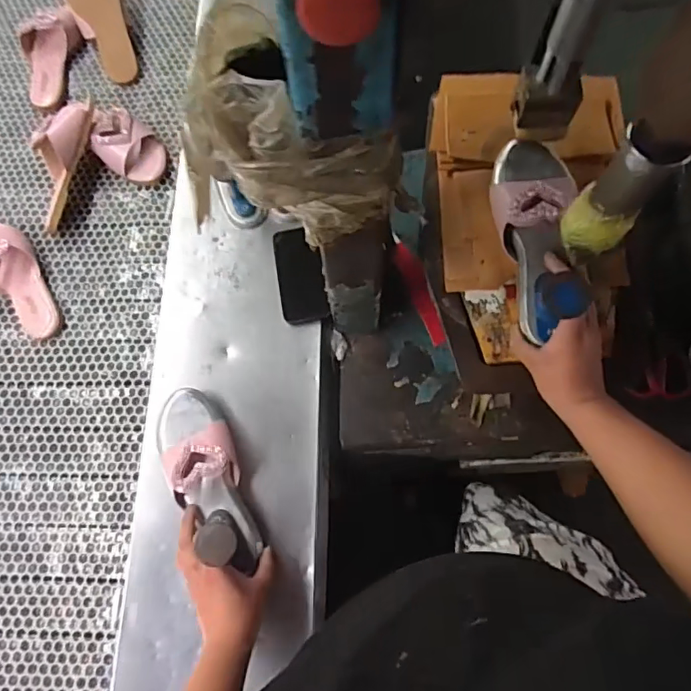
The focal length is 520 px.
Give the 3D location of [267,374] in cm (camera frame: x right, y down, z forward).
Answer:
(-11.3, 4.2, 75.0)

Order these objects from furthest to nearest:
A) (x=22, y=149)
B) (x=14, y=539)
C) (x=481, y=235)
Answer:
(x=22, y=149) > (x=14, y=539) > (x=481, y=235)

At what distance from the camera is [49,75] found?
3.021 ft

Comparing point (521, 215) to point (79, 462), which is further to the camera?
point (79, 462)

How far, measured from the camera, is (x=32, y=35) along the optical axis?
0.933m

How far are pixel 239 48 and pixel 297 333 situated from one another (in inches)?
15.44

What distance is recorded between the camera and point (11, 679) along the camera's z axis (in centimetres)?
68.9

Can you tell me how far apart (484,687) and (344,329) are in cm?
57.2

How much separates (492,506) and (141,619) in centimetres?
52.3

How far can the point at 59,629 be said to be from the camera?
0.698 m

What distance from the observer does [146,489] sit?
27.59 inches

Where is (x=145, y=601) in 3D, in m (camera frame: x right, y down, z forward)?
(-0.254, 0.325, 0.660)

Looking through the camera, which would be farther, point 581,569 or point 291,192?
point 581,569

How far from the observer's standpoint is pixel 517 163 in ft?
2.000

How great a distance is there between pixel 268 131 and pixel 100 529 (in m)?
0.602

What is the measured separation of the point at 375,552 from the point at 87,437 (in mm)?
1057

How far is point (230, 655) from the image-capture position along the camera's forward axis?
1.814ft

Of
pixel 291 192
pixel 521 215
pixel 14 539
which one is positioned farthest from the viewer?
pixel 14 539

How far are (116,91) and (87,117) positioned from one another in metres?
0.140

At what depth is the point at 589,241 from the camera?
1.477 feet

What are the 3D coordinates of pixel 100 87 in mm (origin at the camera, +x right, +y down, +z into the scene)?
(-438, -462, 931)

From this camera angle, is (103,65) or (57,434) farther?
(103,65)

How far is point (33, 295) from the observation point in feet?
2.651
